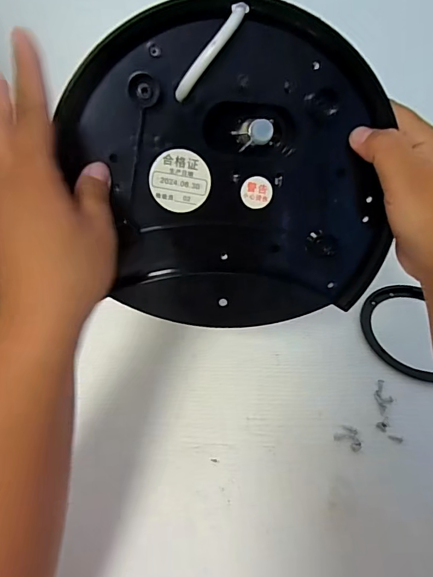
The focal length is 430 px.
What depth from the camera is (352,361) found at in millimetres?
455

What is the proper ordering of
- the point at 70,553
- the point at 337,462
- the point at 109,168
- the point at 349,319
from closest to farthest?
the point at 109,168 < the point at 70,553 < the point at 337,462 < the point at 349,319

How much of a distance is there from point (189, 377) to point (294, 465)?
13.1 centimetres

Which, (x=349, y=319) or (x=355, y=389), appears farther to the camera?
(x=349, y=319)

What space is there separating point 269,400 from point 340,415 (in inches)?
2.78

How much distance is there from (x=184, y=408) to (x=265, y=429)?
7.9 cm

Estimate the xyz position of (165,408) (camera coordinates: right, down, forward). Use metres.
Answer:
(-0.048, 0.114, 0.405)

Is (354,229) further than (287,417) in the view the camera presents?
No

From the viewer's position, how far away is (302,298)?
11.41 inches

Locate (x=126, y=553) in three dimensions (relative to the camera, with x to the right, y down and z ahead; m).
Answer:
(-0.066, 0.194, 0.309)

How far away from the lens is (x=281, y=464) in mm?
368

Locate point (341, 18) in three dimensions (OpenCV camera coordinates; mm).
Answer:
(346, -742, 1192)

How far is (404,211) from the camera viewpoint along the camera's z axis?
0.246m

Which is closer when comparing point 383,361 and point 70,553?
point 70,553

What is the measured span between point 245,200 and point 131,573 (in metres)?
0.272

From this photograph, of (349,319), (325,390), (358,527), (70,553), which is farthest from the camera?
(349,319)

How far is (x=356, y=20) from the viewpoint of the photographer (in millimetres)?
1197

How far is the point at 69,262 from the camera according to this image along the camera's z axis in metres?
0.220

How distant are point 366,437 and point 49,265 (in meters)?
0.325

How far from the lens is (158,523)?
329 millimetres

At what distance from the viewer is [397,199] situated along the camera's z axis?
9.68 inches

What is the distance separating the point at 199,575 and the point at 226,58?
349 millimetres

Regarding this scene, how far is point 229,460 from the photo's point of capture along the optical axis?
37.1 cm
